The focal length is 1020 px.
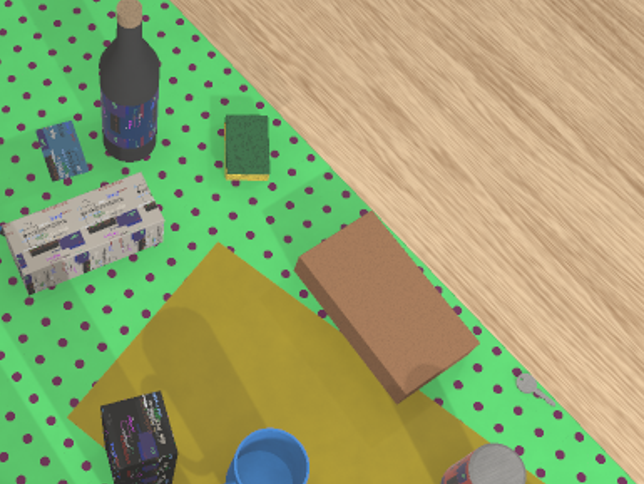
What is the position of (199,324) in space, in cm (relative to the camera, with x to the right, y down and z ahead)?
(-16.0, 10.7, 132.7)

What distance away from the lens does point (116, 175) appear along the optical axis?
4.569ft

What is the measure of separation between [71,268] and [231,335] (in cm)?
22.7

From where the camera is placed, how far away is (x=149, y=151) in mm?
1406

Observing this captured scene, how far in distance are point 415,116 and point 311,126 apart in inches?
9.66

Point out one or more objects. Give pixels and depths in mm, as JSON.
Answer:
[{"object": "box", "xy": [139, 444], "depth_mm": 1052}, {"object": "sponge", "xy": [246, 148], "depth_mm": 1416}, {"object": "bottle", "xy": [129, 87], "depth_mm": 1233}]

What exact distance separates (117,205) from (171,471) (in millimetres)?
356

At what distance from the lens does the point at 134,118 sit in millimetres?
1297

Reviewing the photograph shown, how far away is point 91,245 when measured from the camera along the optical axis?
1267 mm

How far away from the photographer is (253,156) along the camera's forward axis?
1.413 meters

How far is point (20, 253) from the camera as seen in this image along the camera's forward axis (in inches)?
49.04

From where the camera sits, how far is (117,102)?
126.4 centimetres

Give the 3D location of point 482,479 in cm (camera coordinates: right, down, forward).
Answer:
(17.9, 26.8, 118.5)

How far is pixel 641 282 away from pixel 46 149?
1.450 meters

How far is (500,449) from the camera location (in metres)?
1.203
